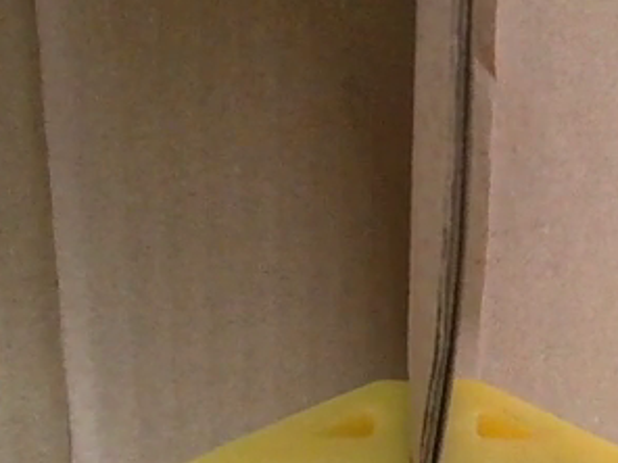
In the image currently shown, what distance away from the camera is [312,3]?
91mm

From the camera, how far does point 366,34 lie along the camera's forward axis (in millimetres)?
93

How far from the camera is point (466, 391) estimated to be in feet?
0.288

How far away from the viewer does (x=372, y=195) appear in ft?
0.319

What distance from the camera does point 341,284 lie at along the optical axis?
10.0 cm

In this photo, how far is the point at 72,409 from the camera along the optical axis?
0.453 feet

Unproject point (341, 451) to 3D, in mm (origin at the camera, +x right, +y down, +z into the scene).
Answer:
(3, 20, 77)

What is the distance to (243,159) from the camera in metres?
0.095

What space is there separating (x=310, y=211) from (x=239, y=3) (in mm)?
25

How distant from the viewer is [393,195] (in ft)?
0.319

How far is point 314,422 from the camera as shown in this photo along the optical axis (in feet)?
0.271

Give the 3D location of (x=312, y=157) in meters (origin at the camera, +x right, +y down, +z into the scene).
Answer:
(0.000, -0.009, 0.096)

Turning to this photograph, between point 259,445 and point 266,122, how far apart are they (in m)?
0.036

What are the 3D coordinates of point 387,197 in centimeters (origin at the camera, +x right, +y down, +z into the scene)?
(0.9, -0.4, 9.7)
